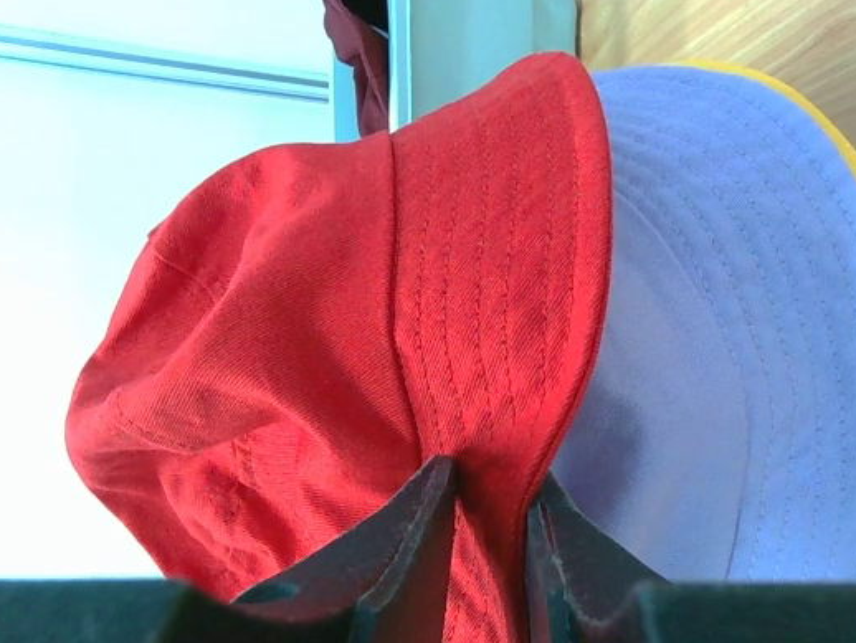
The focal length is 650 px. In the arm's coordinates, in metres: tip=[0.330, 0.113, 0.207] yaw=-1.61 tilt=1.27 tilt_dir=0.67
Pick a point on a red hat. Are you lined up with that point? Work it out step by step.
Red hat: at (352, 311)
Spot straight below the gripper: (612, 463)
Gap right in the picture ≈ -0.017 m
Gap up in the picture ≈ 0.037 m
Picture right, in the arm's axes = (cos(yaw), sin(yaw)) = (cos(-1.61), sin(-1.61)) = (-0.039, -0.999)
Picture up, in the arm's axes = (-sin(yaw), cos(yaw)) = (0.999, -0.039)
Move = gap right × picture right + gap up × picture up = -0.017 × (-0.039, -0.999) + 0.037 × (0.999, -0.039) = (0.038, 0.016) m
New position = tip + move = (0.330, 0.113) + (0.038, 0.016) = (0.368, 0.129) m
Distance to move = √(0.038² + 0.016²) = 0.041 m
Lined up (within 0.02 m)? 0.041 ≥ 0.02, so no
